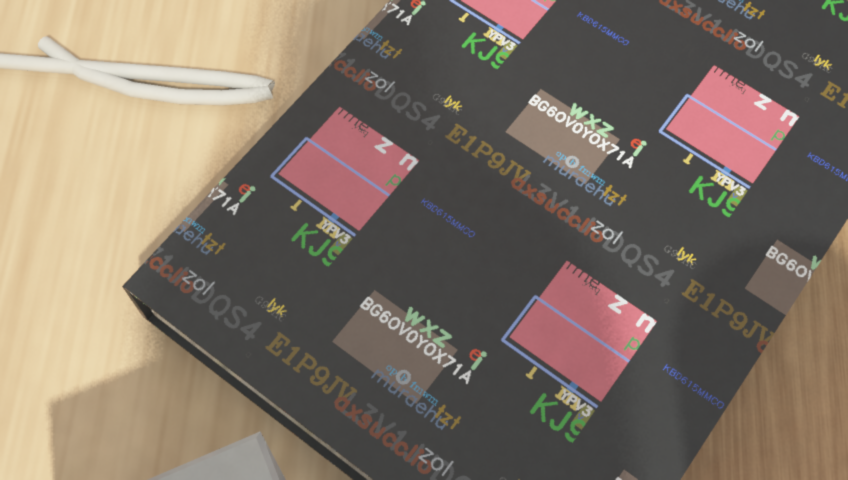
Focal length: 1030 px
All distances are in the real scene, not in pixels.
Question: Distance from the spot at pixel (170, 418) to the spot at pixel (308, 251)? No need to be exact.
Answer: approximately 5 cm

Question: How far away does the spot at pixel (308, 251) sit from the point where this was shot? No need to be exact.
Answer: approximately 24 cm

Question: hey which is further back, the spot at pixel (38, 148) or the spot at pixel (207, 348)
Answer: the spot at pixel (38, 148)

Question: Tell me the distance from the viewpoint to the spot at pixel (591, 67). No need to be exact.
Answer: approximately 26 cm

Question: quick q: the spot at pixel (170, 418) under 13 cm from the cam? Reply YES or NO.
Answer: NO

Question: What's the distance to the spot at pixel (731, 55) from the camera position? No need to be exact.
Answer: approximately 26 cm

